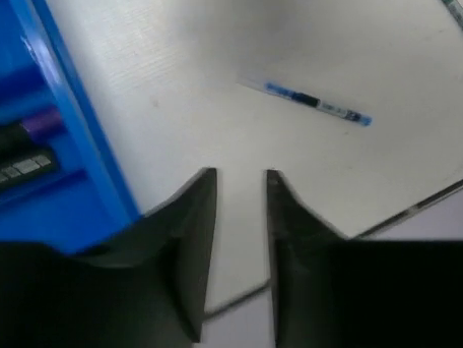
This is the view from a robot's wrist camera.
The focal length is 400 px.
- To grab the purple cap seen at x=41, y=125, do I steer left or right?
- left
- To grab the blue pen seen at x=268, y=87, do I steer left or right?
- right
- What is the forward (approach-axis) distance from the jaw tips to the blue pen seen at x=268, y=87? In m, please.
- 0.191 meters
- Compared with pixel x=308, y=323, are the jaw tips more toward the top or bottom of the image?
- top
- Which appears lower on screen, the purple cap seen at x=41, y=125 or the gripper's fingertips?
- the gripper's fingertips
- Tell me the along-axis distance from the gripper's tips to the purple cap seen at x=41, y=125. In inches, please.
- 5.1 inches
